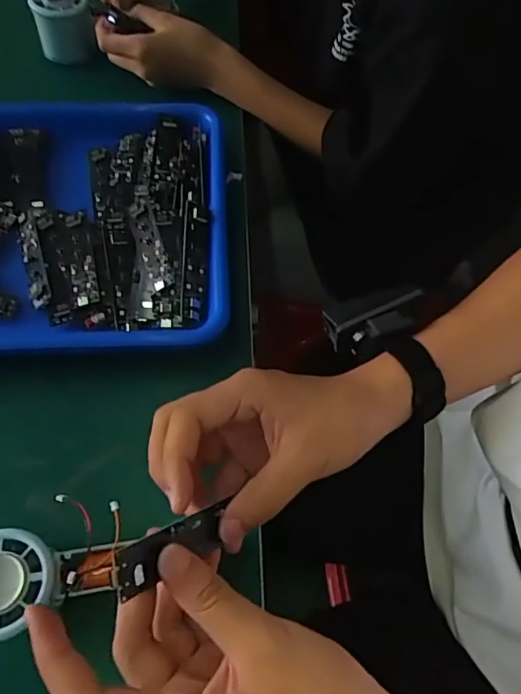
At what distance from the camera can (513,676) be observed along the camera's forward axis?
0.423 m

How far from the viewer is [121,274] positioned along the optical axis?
0.430 m

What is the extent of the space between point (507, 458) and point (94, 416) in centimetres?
29.4

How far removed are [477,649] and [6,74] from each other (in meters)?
0.718

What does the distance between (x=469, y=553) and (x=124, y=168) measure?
447 mm

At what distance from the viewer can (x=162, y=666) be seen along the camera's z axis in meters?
0.259

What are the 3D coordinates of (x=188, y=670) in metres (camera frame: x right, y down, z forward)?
(-0.034, 0.155, 0.263)

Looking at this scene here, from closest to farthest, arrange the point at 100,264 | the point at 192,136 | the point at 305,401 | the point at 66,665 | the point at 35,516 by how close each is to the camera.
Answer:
the point at 66,665, the point at 305,401, the point at 35,516, the point at 100,264, the point at 192,136

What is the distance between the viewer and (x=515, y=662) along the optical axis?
16.58 inches

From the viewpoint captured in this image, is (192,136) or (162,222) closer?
(162,222)

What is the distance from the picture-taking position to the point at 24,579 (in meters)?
0.310

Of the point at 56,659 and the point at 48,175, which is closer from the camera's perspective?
the point at 56,659

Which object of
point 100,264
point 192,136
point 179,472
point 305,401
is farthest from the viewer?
point 192,136

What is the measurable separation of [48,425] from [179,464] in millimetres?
170

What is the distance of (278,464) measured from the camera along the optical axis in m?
0.299

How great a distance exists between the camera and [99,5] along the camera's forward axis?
543mm

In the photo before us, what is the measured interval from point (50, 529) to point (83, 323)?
5.88 inches

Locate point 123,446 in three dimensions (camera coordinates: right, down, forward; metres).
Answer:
(-0.100, 0.073, 0.397)

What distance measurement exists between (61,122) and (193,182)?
0.135 meters

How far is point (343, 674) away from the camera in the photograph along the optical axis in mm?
246

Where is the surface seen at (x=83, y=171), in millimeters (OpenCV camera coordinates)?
(-160, -159, 482)

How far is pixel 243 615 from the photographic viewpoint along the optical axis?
251 mm

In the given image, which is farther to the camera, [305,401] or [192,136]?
[192,136]
